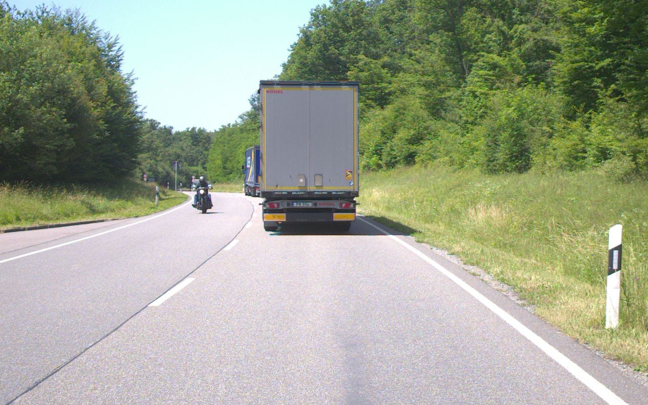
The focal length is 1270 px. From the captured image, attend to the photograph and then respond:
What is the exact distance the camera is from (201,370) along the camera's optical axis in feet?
32.8

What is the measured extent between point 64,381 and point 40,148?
58.6 metres

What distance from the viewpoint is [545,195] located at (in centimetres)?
4141

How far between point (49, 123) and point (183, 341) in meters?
49.5

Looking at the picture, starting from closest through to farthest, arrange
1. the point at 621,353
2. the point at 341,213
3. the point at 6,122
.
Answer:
the point at 621,353 → the point at 341,213 → the point at 6,122

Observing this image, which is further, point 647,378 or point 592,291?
point 592,291

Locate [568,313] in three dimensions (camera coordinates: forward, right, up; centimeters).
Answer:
(1364, 263, -119)

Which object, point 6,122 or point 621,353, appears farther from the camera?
point 6,122

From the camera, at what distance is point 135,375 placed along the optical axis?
32.3ft

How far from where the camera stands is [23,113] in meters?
57.9

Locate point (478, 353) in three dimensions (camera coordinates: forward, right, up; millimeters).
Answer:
(10971, 1336, -1301)

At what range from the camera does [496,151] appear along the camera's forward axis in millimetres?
61680

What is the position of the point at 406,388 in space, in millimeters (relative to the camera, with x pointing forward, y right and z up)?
(9262, 603, -1345)

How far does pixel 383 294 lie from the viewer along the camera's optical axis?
16.6 metres

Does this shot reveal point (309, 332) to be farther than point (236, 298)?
No

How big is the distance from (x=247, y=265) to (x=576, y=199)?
61.7 ft

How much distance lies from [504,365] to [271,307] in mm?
4981

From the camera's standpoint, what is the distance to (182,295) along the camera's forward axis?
16332 millimetres

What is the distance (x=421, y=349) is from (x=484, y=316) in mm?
2891

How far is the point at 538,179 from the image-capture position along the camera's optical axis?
49554 mm

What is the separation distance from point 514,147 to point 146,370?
48935mm

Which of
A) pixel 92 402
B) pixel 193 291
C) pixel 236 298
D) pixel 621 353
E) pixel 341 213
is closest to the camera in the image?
pixel 92 402

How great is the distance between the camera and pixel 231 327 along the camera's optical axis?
13.0 metres
